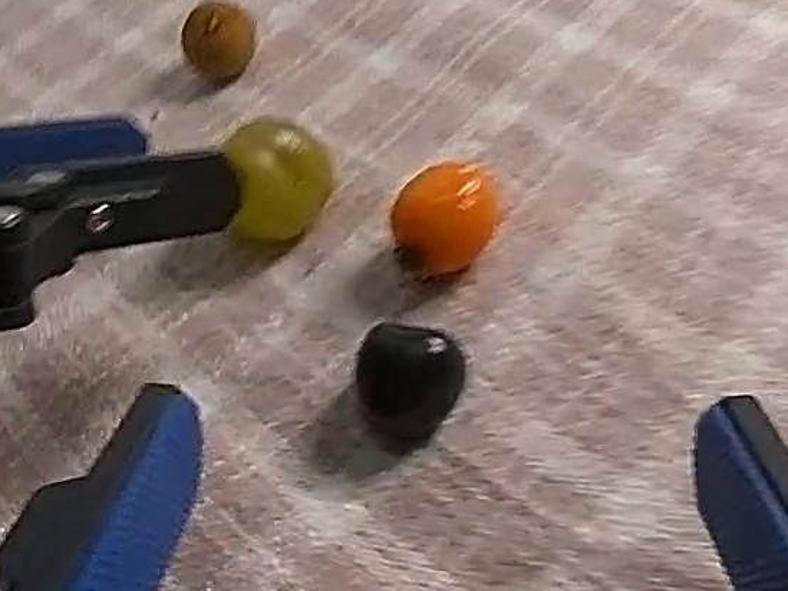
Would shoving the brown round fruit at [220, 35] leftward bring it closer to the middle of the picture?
no

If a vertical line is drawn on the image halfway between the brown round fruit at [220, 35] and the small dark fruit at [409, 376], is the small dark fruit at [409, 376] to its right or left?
right

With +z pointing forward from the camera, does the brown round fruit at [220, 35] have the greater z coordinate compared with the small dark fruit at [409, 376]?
yes

